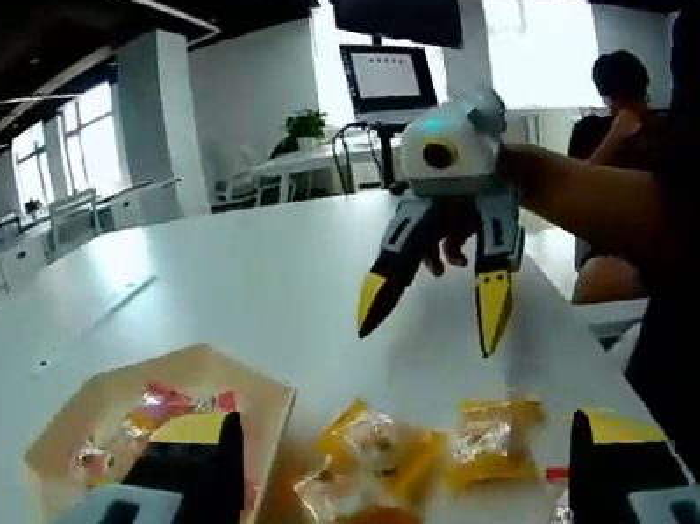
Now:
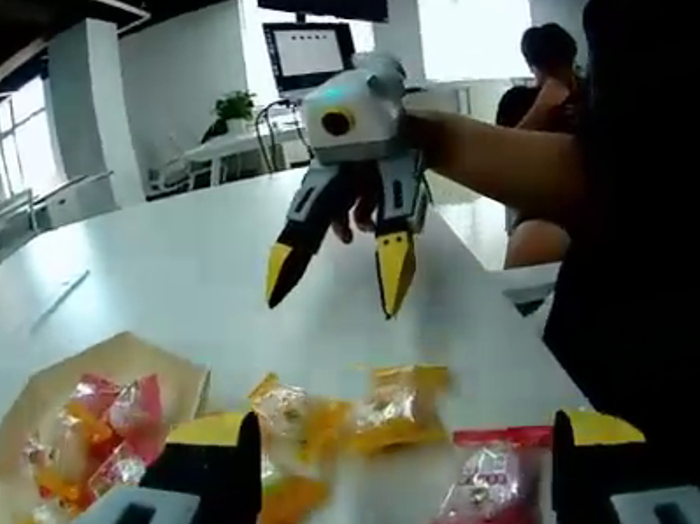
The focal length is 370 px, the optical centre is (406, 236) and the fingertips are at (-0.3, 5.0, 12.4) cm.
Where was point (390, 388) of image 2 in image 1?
[485, 422]
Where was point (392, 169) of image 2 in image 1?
[490, 204]
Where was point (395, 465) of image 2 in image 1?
[487, 500]
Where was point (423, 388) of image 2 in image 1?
[517, 424]
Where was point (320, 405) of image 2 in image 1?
[413, 436]
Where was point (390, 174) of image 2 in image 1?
[489, 210]
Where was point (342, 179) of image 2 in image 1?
[436, 211]
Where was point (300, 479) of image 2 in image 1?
[388, 509]
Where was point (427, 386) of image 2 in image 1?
[521, 422]
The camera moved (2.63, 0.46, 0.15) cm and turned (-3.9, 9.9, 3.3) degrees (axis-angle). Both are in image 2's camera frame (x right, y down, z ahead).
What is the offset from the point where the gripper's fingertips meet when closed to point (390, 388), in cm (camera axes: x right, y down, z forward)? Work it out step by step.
Match in image 1: (485, 422)
Lens distortion: too large to triangulate
Estimated depth ≈ 18.8 cm
Right of the camera ≈ -0.8 cm
Down from the camera ≈ 8.2 cm
Offset = (right, down, depth) - fingertips = (-0.8, 8.2, 18.8) - (-0.3, 5.0, 12.4) = (-0.5, 3.2, 6.4) cm
Between the fingers? no
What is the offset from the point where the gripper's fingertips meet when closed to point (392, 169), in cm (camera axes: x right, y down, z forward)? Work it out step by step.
Match in image 1: (490, 204)
Lens distortion: too large to triangulate
Estimated depth ≈ 28.2 cm
Right of the camera = (x - centre x) · depth / focal length = (392 - 406) · 28.2 / 370 = -1.1 cm
Down from the camera = (y - centre y) · depth / focal length = (169 - 236) · 28.2 / 370 = -5.1 cm
Offset = (right, down, depth) - fingertips = (-1.1, -5.1, 28.2) - (-0.3, 5.0, 12.4) = (-0.8, -10.1, 15.8) cm
Between the fingers? no
